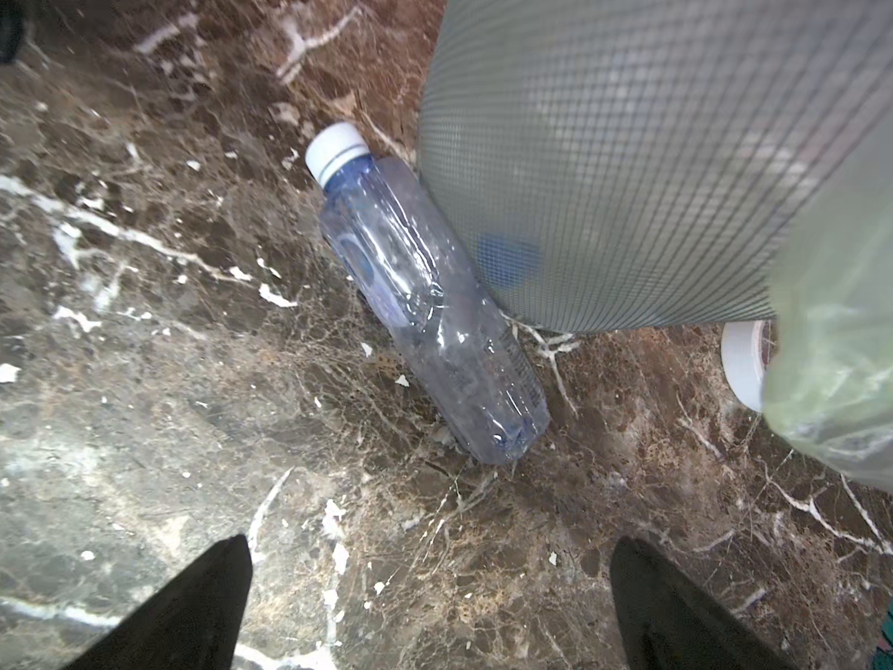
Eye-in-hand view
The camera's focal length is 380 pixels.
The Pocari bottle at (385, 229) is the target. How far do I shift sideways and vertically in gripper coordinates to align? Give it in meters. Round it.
0.02 meters left, 0.05 meters up.
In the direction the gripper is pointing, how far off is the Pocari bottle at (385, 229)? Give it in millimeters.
Around 124 millimeters.
